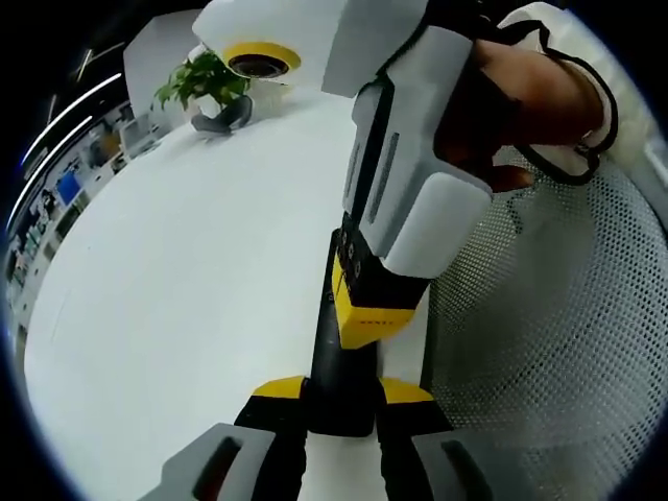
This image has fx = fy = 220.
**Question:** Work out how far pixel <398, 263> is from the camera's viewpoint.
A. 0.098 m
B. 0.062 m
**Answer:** B

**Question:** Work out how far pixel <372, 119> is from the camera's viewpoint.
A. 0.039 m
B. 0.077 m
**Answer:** B

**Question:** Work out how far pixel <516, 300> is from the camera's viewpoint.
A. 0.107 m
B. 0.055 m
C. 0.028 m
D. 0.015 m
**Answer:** A

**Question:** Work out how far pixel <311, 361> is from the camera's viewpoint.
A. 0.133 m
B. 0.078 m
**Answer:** A

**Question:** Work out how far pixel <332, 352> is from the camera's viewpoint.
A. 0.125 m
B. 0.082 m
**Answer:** A

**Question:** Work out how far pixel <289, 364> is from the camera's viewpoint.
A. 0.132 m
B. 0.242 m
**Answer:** A

